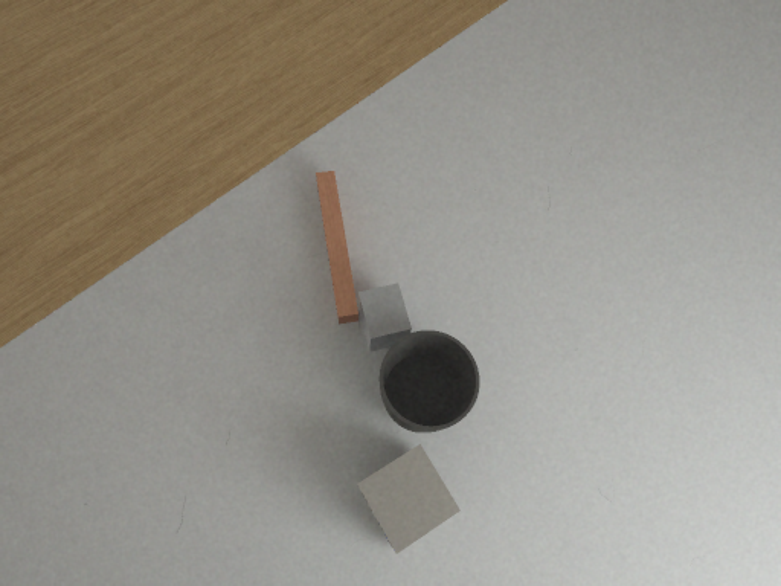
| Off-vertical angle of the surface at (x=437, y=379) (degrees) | 90 deg |
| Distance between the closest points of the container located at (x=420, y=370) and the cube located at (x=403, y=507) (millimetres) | 8mm |
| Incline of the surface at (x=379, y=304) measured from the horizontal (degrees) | 0 deg |
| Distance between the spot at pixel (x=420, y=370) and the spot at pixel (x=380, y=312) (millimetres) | 50mm |
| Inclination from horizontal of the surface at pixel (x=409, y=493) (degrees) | 0 deg |
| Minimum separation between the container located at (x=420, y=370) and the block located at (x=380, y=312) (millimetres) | 6mm |
